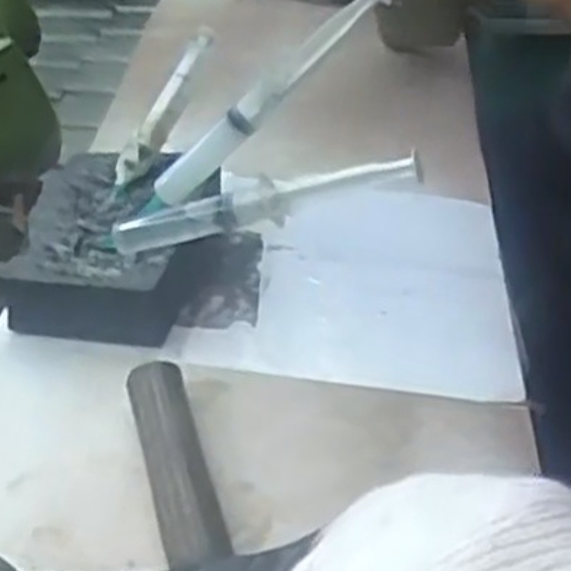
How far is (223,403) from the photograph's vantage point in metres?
0.443

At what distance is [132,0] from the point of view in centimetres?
104.0

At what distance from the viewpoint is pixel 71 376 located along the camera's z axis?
457mm

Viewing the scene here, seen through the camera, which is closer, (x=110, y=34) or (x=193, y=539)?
(x=193, y=539)

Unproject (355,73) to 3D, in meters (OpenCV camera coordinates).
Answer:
(0.049, -0.147, 0.694)

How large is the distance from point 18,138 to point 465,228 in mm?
273

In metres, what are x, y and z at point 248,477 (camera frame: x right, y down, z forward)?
(-0.015, 0.077, 0.409)

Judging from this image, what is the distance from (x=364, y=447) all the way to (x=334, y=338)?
71mm

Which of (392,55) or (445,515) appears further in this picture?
(392,55)

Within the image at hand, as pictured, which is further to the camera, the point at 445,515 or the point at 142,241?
the point at 142,241

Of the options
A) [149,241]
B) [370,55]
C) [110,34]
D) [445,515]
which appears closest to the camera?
[445,515]

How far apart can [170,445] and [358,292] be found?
0.497 ft

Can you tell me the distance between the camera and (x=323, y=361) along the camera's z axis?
467 millimetres

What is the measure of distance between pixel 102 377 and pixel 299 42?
0.440 m

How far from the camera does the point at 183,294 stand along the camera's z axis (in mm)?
488

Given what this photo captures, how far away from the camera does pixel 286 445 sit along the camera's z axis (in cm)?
42.3

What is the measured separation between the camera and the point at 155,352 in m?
0.471

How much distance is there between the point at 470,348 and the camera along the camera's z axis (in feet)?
1.568

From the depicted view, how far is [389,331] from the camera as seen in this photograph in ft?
1.600

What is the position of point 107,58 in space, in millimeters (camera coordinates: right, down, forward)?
(-161, -206, 903)

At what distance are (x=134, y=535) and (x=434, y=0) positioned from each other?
0.515 m

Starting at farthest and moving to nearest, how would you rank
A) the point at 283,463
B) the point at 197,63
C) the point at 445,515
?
the point at 197,63 → the point at 283,463 → the point at 445,515

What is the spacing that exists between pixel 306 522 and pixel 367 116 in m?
0.361
